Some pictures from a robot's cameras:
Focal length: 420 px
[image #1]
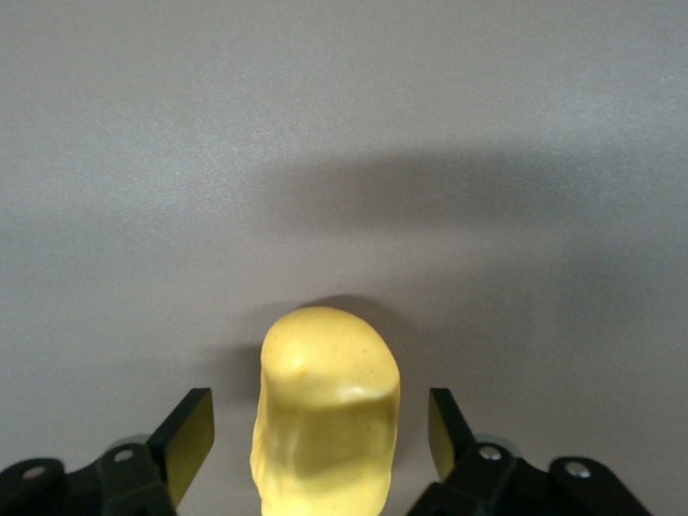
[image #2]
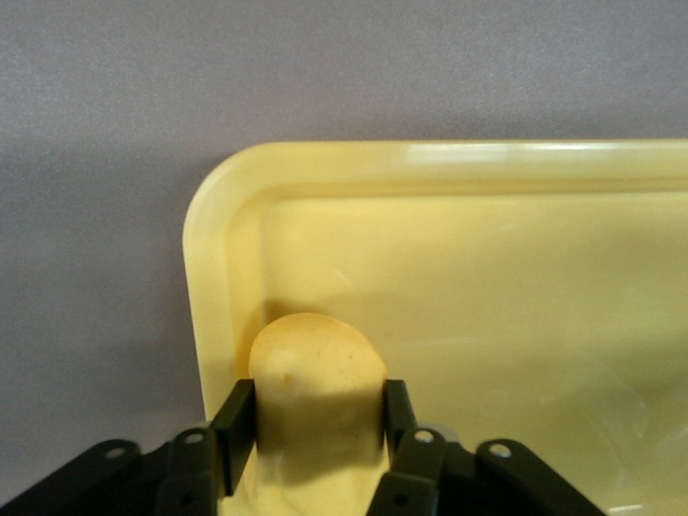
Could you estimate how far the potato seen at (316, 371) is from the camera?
About 5.4 inches.
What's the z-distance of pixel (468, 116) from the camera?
About 6.7 inches.
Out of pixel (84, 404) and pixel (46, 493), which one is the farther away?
Pixel (84, 404).
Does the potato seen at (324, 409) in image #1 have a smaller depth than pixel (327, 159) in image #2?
Yes.
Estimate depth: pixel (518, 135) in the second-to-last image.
About 6.5 inches.
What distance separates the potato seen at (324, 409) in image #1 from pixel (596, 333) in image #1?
About 4.9 inches.
